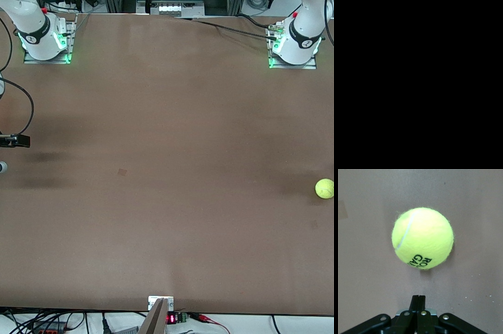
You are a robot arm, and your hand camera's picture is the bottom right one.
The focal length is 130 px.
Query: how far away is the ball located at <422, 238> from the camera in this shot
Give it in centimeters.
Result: It's roughly 12.2 centimeters from the lens.
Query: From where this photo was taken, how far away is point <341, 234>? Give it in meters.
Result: The depth is 0.192 meters.
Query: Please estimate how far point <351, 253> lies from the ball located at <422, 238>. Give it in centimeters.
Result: Roughly 12.6 centimeters.
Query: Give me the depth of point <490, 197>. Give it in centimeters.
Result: I'd estimate 16.5 centimeters.
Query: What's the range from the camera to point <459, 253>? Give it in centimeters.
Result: It's roughly 18.2 centimeters from the lens.
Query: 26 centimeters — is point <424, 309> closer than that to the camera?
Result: Yes
